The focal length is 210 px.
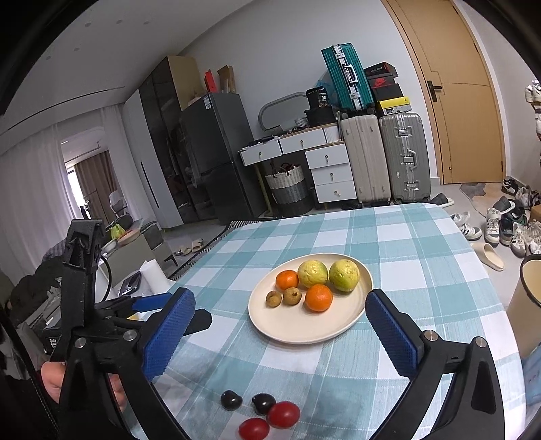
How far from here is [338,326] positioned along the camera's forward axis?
0.840 feet

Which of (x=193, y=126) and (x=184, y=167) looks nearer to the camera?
(x=193, y=126)

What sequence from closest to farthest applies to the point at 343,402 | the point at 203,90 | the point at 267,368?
the point at 343,402 → the point at 267,368 → the point at 203,90

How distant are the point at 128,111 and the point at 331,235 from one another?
3834mm

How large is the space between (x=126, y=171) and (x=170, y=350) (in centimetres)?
383.5

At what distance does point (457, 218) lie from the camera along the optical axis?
862 millimetres

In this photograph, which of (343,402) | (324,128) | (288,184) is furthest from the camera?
(288,184)

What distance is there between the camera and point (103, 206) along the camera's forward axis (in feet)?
10.687

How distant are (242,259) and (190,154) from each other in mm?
2227

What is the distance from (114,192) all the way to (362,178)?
4289 mm

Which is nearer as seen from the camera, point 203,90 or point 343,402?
point 343,402

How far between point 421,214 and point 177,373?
2.050 ft

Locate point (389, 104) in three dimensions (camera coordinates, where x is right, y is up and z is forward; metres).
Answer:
(0.885, 1.053, 1.270)

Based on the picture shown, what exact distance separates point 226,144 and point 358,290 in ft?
6.523

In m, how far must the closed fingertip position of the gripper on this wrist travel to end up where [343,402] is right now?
0.160

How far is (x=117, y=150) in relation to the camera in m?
2.494

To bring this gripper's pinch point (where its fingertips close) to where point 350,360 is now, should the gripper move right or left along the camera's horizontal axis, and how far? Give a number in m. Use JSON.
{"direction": "right", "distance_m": 0.084}

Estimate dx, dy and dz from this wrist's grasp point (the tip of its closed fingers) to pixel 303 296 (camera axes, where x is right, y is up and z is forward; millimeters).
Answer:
(38, -66, 204)

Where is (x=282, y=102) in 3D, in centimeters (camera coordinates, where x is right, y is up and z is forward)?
(2.3, 140.9, 189.4)

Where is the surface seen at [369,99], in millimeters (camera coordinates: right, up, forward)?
(710, 1065, 1278)

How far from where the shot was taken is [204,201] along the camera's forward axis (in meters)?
2.591

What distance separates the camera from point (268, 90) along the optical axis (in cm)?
193.6

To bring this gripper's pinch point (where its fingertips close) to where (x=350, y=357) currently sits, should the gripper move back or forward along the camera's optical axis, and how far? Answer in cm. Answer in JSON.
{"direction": "forward", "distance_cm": 8.1}

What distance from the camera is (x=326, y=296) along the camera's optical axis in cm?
28.1

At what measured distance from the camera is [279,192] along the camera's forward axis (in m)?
1.921

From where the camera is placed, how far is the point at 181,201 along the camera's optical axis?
109.22 inches

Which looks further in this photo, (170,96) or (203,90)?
(203,90)
